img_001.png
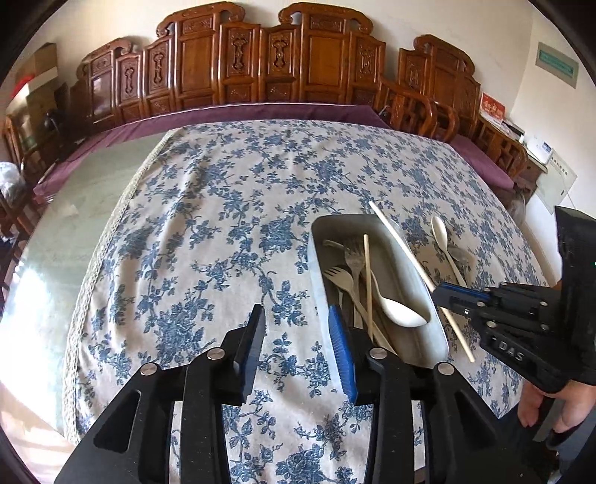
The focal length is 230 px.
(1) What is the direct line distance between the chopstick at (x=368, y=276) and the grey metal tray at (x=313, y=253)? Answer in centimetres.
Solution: Approx. 7.2 cm
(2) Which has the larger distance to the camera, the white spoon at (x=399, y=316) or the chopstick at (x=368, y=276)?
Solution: The chopstick
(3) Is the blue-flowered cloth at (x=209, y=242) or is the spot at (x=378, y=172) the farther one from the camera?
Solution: The spot at (x=378, y=172)
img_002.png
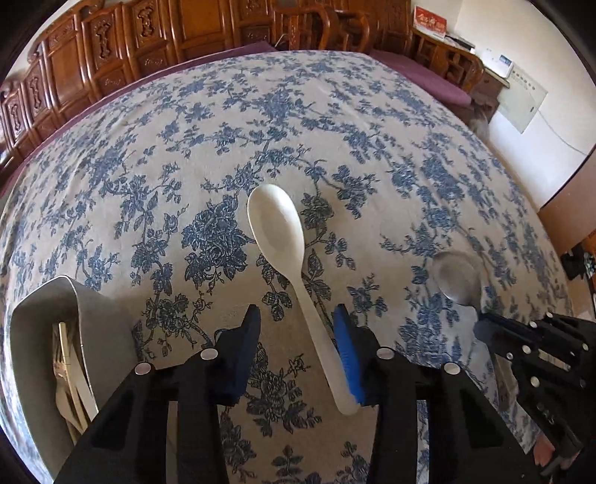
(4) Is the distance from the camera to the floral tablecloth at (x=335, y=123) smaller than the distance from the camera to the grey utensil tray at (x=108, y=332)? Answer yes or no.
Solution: No
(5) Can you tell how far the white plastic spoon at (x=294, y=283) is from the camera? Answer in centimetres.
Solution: Approx. 14.1 cm
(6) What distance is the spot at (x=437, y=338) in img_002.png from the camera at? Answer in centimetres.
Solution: Approx. 13.1 cm
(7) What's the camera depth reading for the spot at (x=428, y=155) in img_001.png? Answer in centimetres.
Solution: Approx. 55.9 cm
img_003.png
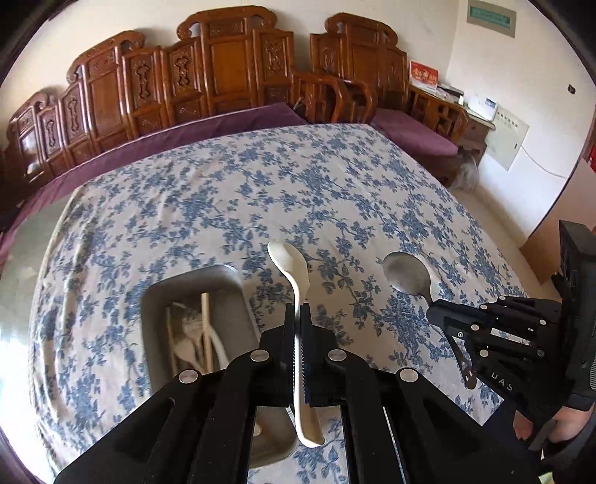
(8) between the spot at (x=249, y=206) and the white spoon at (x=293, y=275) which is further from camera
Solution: The spot at (x=249, y=206)
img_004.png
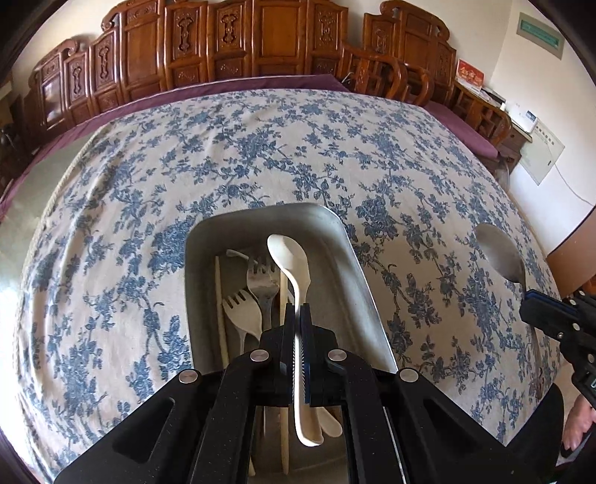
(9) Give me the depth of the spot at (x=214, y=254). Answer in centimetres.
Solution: Approx. 19.5 cm
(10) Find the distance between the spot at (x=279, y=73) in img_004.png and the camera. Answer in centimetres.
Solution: Approx. 88.8 cm
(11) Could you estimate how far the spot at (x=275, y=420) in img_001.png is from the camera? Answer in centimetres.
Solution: Approx. 18.6 cm
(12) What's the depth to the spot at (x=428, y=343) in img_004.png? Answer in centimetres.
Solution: Approx. 18.3 cm
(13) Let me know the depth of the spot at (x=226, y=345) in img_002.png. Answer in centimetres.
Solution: Approx. 8.1 cm
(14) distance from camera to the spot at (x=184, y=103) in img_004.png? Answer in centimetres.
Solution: Approx. 41.6 cm
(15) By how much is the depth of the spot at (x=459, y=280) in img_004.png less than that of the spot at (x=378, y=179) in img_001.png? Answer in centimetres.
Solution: 21.6 cm
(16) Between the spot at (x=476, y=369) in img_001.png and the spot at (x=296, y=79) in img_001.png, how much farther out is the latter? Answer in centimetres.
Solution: Approx. 76.5 cm
